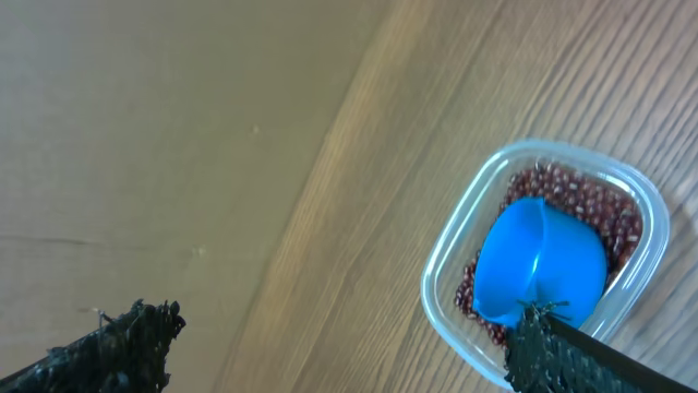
Determine if the end effector, advanced 400 millimetres along its pointing direction, would still be short of the bowl @ (464,233).

No.

Compute the depth of the small blue scoop @ (541,262) in camera coordinates. Roughly is fine. Write numbers in words.

One hundred ninety-seven millimetres.

With respect to the gripper, is the bowl @ (464,233) located on the left or on the right?

Right.

Is the target, the small blue scoop @ (541,262), left or right of where the fingers are?

Right.

